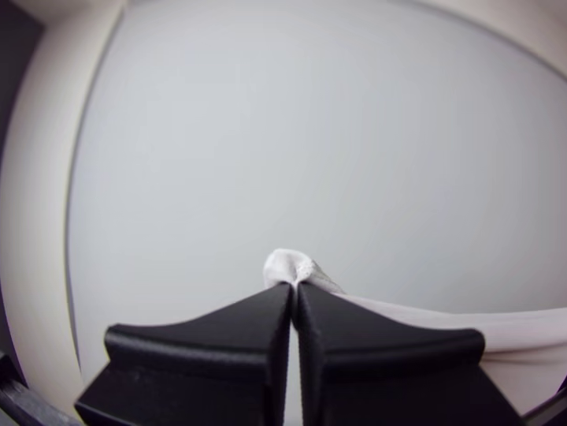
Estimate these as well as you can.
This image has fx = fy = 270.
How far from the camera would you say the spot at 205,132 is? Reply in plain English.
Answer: The range from the camera to the spot at 205,132 is 57.3 cm.
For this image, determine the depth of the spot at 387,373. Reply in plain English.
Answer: The picture puts the spot at 387,373 at a depth of 3.8 cm.
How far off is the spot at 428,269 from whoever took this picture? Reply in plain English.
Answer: The range from the camera to the spot at 428,269 is 52.6 cm.
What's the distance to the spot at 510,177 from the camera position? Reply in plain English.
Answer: The distance from the camera to the spot at 510,177 comes out to 49.5 cm.
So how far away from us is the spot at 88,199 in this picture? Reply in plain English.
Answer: The depth of the spot at 88,199 is 61.6 cm.
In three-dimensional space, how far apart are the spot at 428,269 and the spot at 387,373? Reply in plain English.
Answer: Measured in 3D, the distance from the spot at 428,269 to the spot at 387,373 is 58.0 cm.
